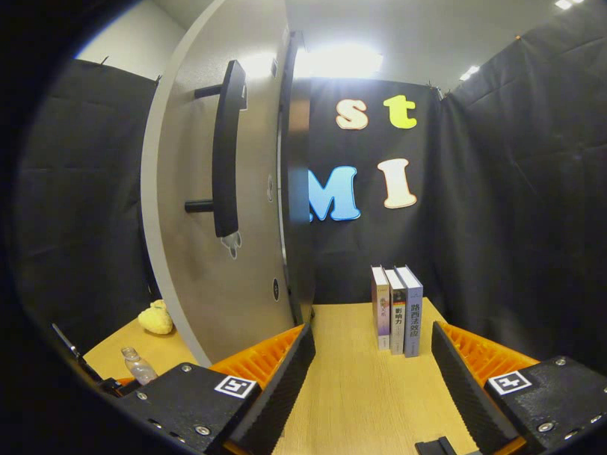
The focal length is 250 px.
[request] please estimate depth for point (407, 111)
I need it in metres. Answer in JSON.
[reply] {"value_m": 1.140}
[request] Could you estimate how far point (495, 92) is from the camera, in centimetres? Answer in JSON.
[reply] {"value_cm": 60.7}
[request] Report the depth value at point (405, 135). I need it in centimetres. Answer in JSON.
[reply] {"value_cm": 112.6}
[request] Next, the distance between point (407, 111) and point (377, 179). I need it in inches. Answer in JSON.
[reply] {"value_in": 21.1}
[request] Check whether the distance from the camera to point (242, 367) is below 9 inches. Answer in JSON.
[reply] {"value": true}
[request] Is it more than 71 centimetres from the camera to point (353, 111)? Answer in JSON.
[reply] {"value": true}
